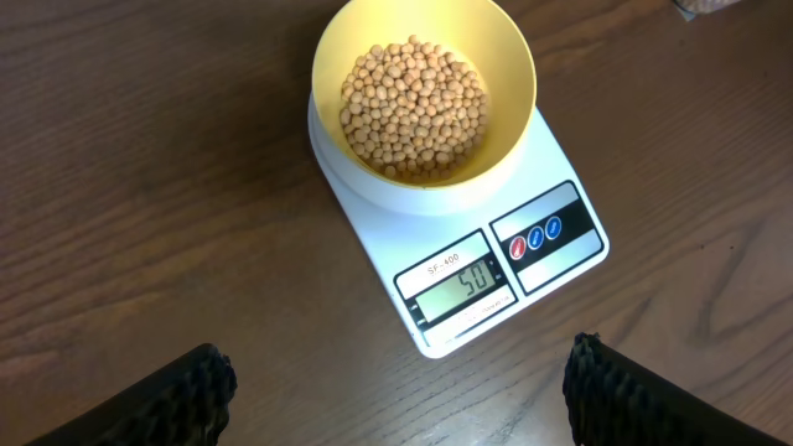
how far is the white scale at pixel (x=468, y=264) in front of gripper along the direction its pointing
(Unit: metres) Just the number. 0.154
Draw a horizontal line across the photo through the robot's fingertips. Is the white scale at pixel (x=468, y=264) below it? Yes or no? No.
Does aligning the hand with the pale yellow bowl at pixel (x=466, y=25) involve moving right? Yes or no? Yes.
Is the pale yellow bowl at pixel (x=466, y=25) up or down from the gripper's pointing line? up
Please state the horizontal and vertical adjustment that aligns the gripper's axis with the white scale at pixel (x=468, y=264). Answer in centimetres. 4.5 right, then 6.7 down
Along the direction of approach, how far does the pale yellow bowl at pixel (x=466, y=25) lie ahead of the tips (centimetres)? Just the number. 19.4
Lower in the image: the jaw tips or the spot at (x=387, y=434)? The spot at (x=387, y=434).
